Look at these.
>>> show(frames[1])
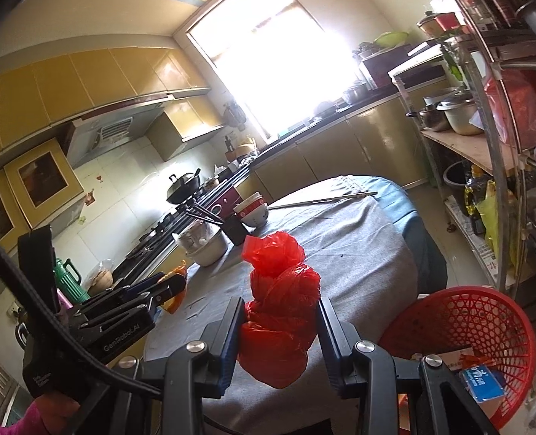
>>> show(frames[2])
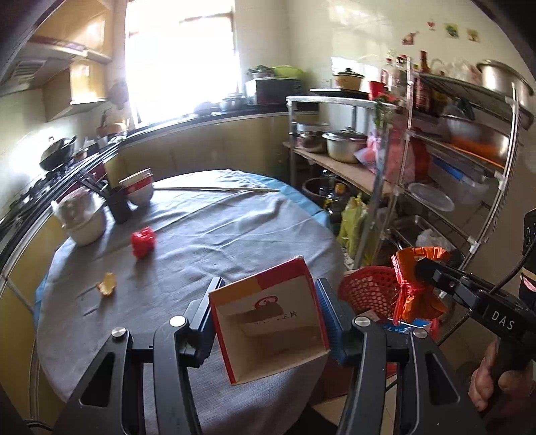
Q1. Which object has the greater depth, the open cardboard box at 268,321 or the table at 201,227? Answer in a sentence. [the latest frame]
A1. Out of the open cardboard box at 268,321 and the table at 201,227, the one further from the camera is the table.

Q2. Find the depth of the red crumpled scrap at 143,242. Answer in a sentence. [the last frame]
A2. The distance from the camera to the red crumpled scrap at 143,242 is 39.5 cm.

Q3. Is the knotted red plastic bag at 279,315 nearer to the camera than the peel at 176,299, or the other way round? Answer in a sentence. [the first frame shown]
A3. Comparing how far the peel at 176,299 and the knotted red plastic bag at 279,315 are from the camera, the nearer is the knotted red plastic bag.

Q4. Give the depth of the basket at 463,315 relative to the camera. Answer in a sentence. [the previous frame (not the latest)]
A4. From the look of it, the basket at 463,315 is 24.8 cm from the camera.

